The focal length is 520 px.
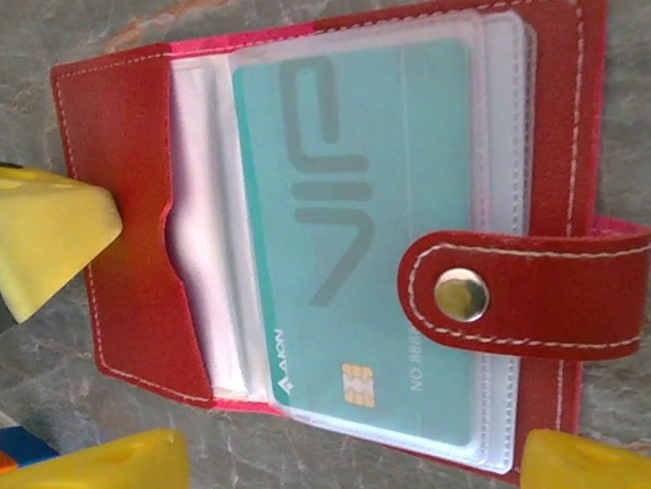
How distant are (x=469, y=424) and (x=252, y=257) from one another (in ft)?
0.215

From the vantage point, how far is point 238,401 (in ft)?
0.502

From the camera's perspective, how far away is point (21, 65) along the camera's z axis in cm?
18.0

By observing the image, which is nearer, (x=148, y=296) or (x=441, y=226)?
(x=441, y=226)

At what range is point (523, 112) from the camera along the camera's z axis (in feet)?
0.297

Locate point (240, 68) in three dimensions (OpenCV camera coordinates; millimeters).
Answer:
(-19, -40, 119)

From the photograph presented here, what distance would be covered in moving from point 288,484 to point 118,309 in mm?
79

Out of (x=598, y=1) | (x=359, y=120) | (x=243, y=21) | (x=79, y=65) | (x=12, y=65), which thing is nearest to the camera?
(x=598, y=1)

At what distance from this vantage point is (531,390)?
0.104 meters

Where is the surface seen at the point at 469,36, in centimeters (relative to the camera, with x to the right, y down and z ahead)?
(2.6, -3.7, 9.2)

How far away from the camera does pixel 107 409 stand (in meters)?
0.206

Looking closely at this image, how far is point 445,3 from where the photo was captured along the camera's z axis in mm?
96

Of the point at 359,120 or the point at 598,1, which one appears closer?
the point at 598,1

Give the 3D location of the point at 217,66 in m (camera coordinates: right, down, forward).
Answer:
(-0.026, -0.043, 0.127)

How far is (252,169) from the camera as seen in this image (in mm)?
124

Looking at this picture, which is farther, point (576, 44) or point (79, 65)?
point (79, 65)

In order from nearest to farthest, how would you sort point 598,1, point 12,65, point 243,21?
point 598,1, point 243,21, point 12,65

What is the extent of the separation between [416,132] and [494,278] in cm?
3.2

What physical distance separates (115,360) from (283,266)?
0.293 feet

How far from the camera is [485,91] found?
0.093 meters

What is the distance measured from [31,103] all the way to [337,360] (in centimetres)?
14.1

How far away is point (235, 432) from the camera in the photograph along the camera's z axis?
168 mm

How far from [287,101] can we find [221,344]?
0.072 meters
